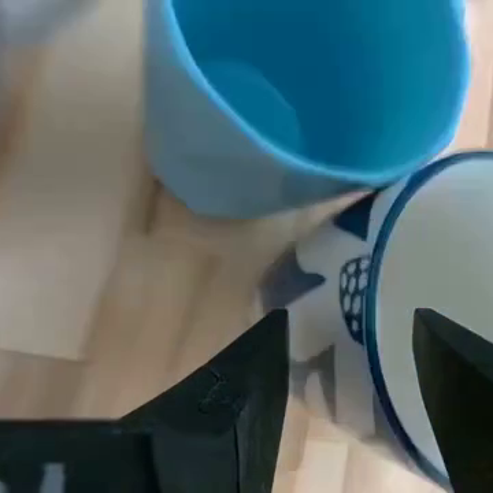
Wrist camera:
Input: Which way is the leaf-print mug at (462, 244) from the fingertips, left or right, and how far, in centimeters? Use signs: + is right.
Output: 3.4
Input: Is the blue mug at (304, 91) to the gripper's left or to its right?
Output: left
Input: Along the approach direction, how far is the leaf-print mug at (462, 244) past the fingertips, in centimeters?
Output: 3.0
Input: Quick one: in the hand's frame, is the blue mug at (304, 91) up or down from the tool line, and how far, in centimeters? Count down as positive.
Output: -5.2
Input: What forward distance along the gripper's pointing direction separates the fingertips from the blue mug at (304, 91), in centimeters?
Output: 9.8
